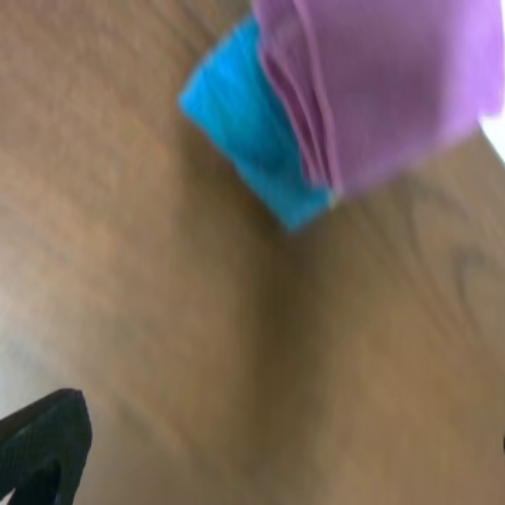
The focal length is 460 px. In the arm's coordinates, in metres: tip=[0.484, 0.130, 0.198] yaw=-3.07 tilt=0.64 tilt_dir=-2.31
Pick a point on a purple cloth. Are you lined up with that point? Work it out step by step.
Purple cloth: pixel (385, 70)
Where the gripper would land if it went straight down: (131, 296)
Gap right in the image: about 0.106 m
Gap up in the image: about 0.123 m
Image right, in the arm's axes = (cos(yaw), sin(yaw)) = (cos(-3.07), sin(-3.07)) = (-0.997, -0.072)
Image up, in the arm's axes = (-sin(yaw), cos(yaw)) = (0.072, -0.997)
Move = gap right * image right + gap up * image up = 0.106 * (-0.997, -0.072) + 0.123 * (0.072, -0.997) = (-0.097, -0.130) m
Goal = tip + move = (0.484, 0.130) + (-0.097, -0.130) = (0.387, 0.000) m
Length of the move = sqrt((-0.097)^2 + (-0.130)^2) = 0.162 m
Lined up (within 0.02 m)? 0.162 >= 0.02, so no
